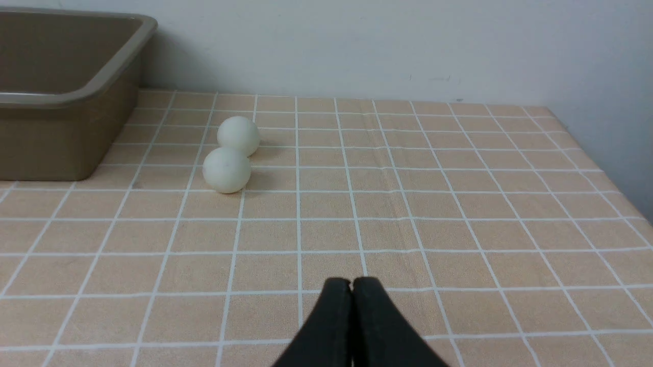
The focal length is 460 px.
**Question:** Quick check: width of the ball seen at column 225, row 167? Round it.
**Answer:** My estimate is 4 cm.

